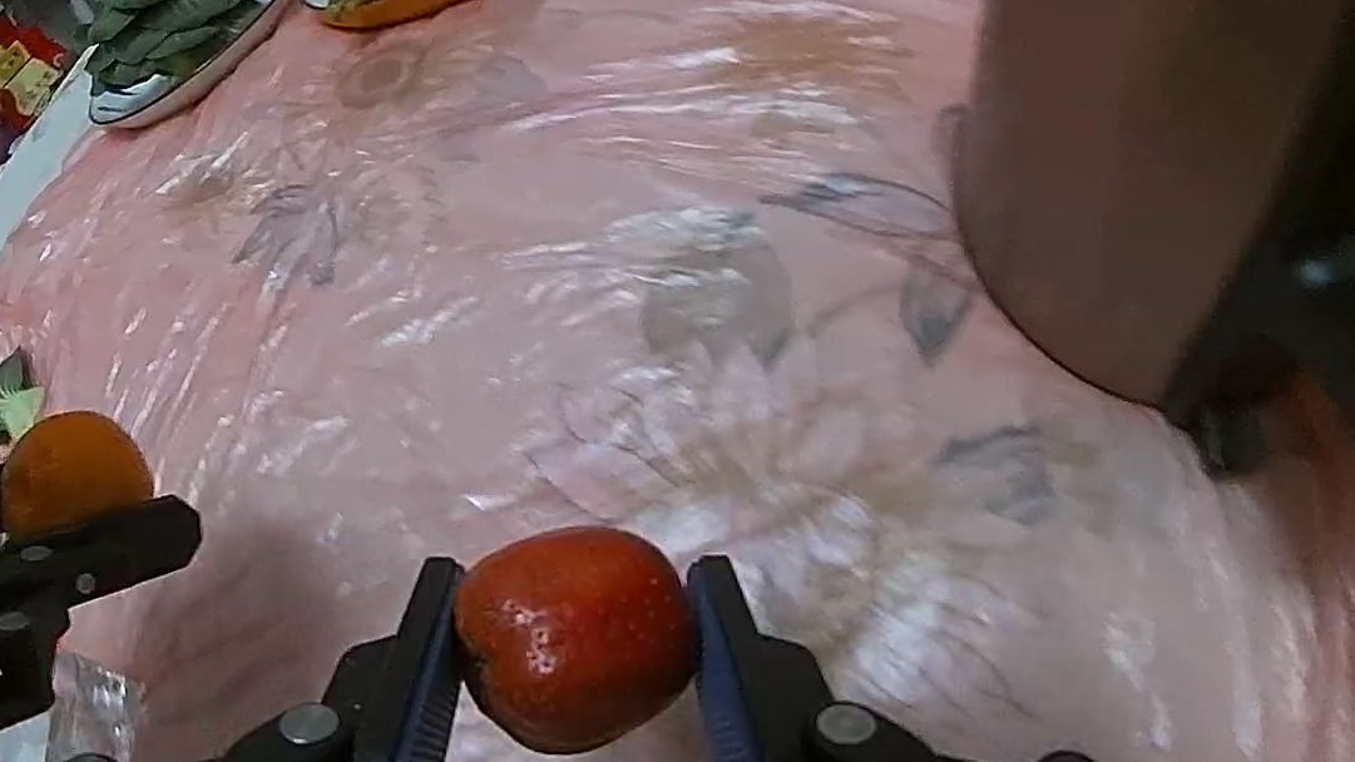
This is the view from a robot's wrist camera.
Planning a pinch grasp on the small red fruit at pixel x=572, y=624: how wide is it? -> 0.032 m
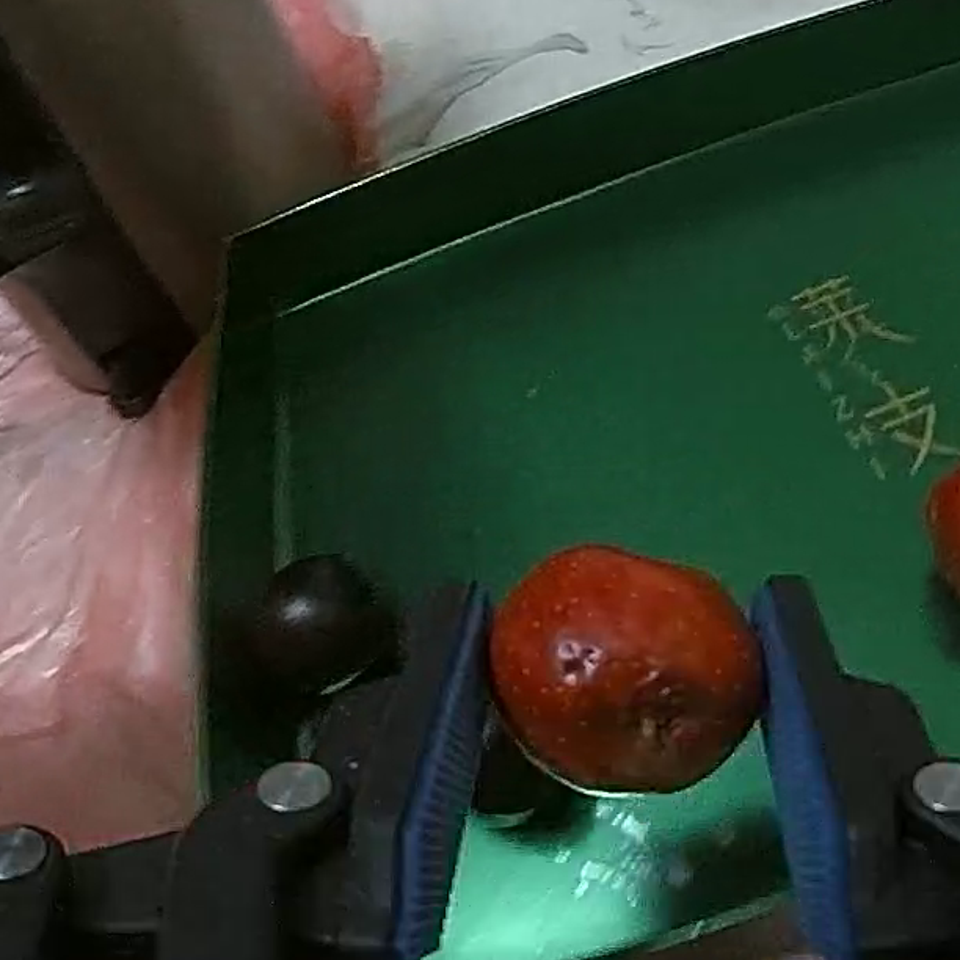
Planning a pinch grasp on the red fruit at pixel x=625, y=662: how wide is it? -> 0.031 m
